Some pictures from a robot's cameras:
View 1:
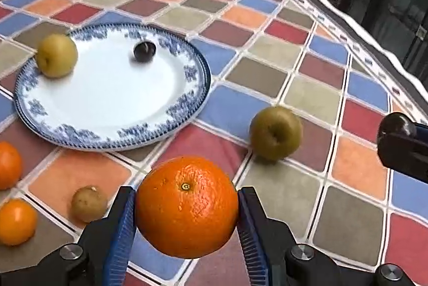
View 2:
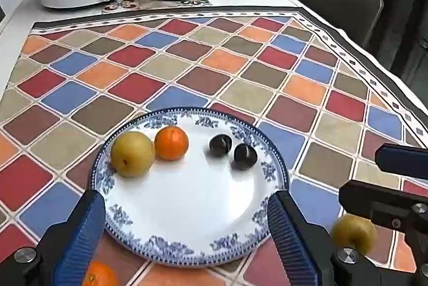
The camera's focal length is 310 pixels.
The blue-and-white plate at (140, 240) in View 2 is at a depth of 26.7 cm.
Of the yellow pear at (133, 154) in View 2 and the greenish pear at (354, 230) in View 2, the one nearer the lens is the greenish pear.
